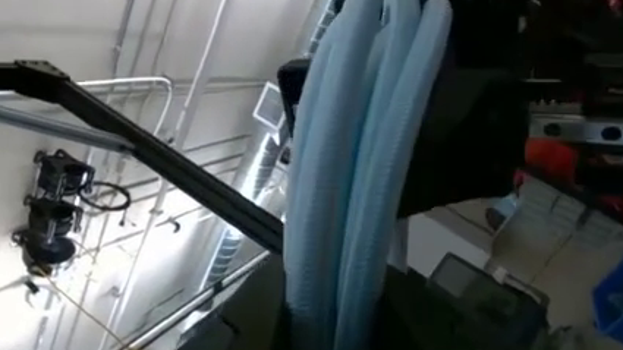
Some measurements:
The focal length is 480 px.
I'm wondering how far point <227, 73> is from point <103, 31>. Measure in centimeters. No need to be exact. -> I get 132 cm.
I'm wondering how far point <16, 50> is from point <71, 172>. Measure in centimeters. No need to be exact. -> I get 68 cm.
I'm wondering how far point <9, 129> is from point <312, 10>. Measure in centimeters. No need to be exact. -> I get 279 cm.
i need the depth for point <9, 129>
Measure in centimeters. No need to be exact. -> About 223 cm.
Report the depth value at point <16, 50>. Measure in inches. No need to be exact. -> 82 in, roughly.
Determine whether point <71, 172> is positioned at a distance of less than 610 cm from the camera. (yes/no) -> yes
